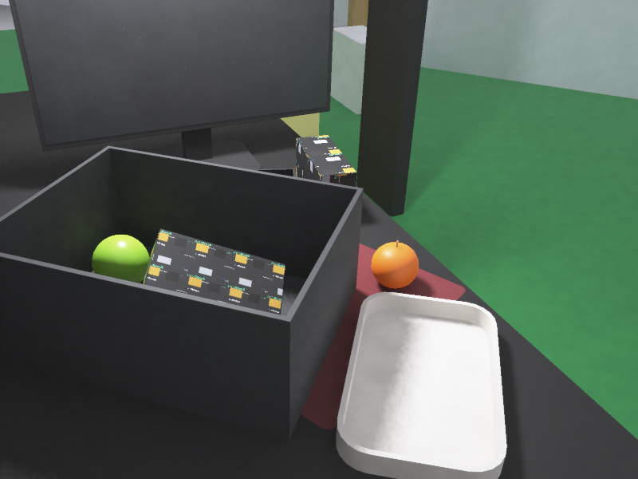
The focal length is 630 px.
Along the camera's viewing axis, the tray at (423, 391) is 30.2 in out.
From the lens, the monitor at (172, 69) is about 45.8 in away.
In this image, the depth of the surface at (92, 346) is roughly 28.6 in.
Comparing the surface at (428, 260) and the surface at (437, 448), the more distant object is the surface at (428, 260).
